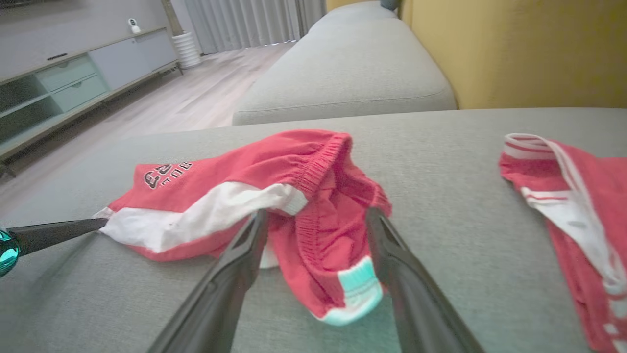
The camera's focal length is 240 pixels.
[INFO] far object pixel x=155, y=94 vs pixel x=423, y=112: pixel x=155, y=94
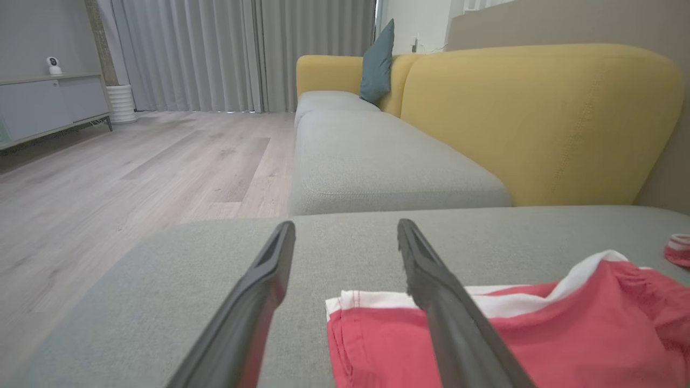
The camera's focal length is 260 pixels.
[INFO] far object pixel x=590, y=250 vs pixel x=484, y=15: pixel x=484, y=15
